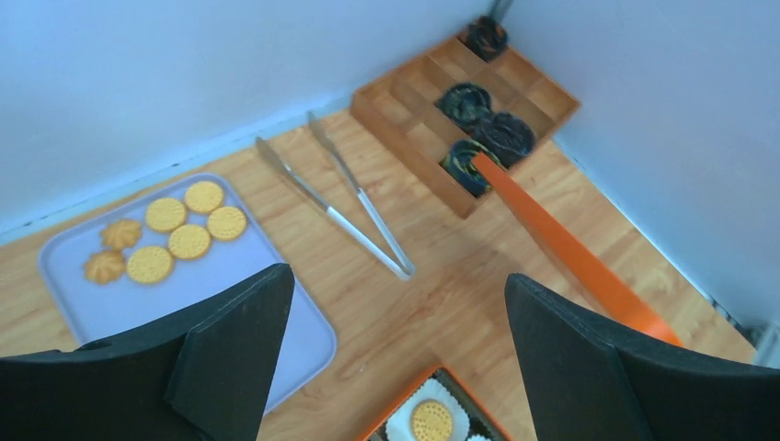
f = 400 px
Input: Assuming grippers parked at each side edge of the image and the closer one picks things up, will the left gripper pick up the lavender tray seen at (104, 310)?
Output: Yes
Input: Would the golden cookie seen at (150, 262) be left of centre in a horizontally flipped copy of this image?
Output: No
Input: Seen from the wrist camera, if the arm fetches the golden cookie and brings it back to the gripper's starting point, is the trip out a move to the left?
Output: Yes
